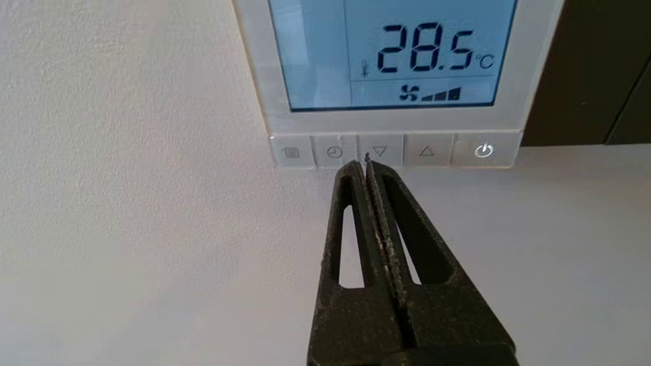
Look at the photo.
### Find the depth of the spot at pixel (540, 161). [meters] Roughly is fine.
0.15 meters

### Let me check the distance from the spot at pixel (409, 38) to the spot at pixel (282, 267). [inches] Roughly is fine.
6 inches

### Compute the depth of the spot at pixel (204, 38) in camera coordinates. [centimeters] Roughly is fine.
13 centimeters

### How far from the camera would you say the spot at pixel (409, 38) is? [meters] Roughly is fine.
0.10 meters

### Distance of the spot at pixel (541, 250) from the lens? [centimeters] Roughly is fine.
18 centimeters

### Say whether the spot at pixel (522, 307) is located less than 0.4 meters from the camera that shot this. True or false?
True

